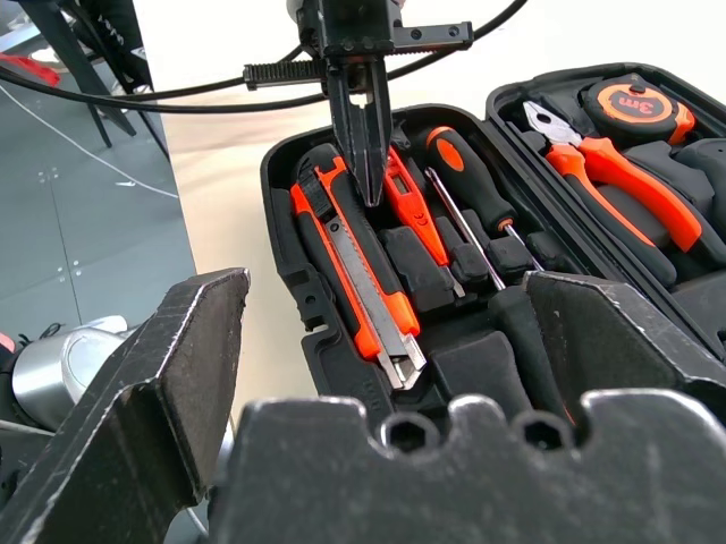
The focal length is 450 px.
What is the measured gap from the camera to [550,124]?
0.28 metres

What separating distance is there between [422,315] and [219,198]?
0.510 ft

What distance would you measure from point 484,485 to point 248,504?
23mm

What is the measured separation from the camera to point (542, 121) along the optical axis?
287 mm

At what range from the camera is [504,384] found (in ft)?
0.61

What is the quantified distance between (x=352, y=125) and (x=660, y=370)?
18.8 centimetres

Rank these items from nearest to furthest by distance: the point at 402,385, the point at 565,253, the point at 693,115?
1. the point at 402,385
2. the point at 565,253
3. the point at 693,115

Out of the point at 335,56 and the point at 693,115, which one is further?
the point at 693,115

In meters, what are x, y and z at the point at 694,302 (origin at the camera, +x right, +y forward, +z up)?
(0.151, 0.202, -0.015)

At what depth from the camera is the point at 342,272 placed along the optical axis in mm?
221

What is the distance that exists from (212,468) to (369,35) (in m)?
0.19

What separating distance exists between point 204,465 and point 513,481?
0.05 m

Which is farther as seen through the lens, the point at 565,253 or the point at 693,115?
the point at 693,115

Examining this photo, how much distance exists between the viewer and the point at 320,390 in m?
0.18

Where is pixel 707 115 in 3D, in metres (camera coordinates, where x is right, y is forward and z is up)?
(0.216, 0.280, 0.095)

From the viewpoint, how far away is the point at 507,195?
0.824 feet

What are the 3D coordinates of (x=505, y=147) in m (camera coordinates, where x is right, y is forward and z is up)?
(0.086, 0.266, 0.071)

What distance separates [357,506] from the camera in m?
0.04

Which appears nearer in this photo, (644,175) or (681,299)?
(681,299)

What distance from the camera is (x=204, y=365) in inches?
2.84

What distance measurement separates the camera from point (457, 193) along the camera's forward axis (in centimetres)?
25.8

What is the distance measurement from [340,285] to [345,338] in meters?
0.03

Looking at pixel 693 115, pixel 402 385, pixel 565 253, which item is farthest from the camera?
pixel 693 115
